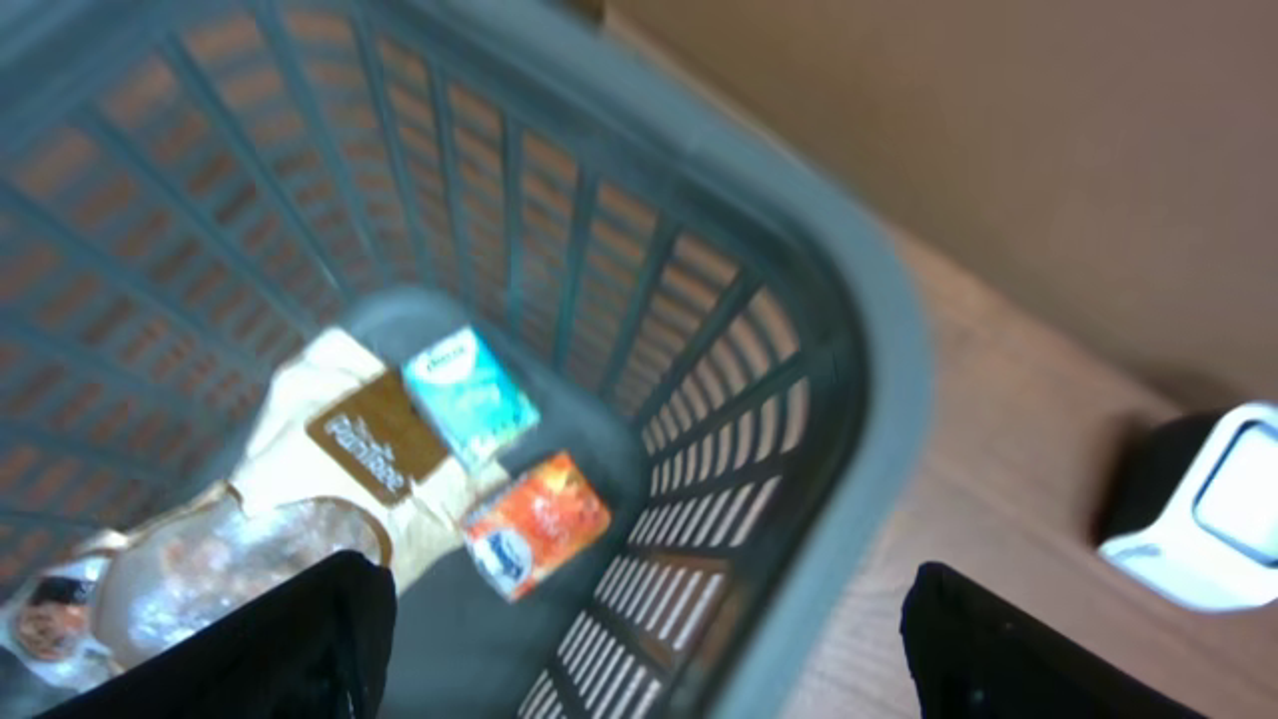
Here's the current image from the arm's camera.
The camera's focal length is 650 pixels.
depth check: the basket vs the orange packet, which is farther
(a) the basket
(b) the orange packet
b
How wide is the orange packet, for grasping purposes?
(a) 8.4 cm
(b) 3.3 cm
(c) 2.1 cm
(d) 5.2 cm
d
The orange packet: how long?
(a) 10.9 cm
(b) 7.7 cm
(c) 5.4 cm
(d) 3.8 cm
b
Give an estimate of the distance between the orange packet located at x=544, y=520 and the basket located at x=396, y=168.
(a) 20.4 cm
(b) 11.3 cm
a
